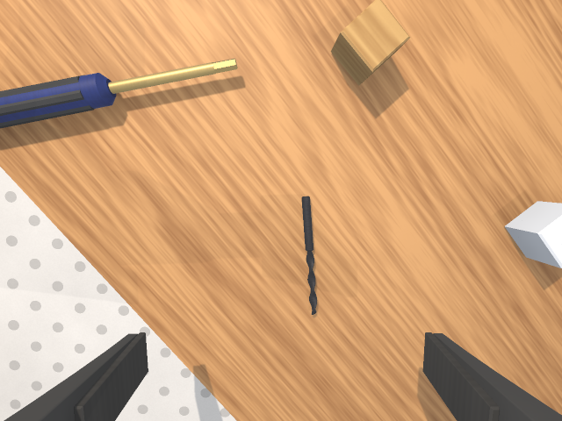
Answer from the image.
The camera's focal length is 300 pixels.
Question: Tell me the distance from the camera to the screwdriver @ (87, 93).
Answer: 12.8 cm.

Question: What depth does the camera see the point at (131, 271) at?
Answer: 15.2 cm.

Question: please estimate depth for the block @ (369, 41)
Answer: 12.4 cm.

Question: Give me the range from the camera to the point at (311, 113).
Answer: 14.6 cm.

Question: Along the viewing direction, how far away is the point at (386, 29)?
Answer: 12.3 cm.

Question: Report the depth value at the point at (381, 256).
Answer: 15.6 cm.

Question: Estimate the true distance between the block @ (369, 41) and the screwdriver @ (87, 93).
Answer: 11.9 cm.

